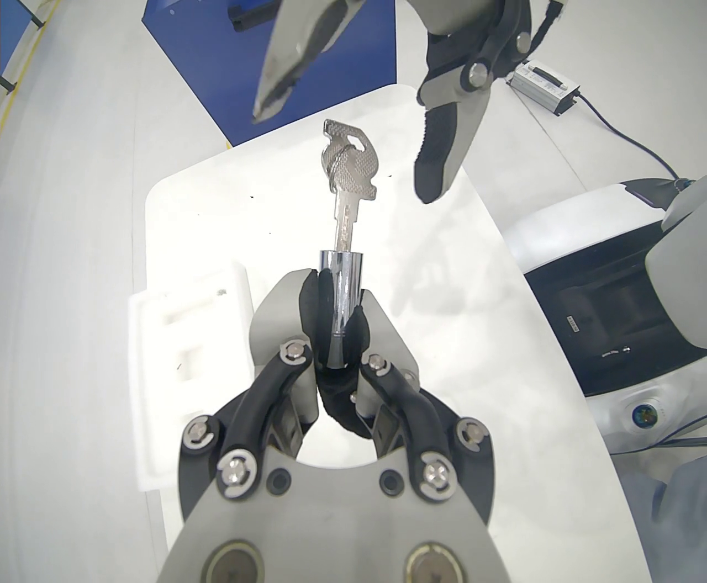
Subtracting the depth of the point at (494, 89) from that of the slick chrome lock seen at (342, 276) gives -105 cm.
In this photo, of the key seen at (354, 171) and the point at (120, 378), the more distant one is the point at (120, 378).
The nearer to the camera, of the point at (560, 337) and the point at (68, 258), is the point at (560, 337).
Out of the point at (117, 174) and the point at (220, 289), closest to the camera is the point at (220, 289).
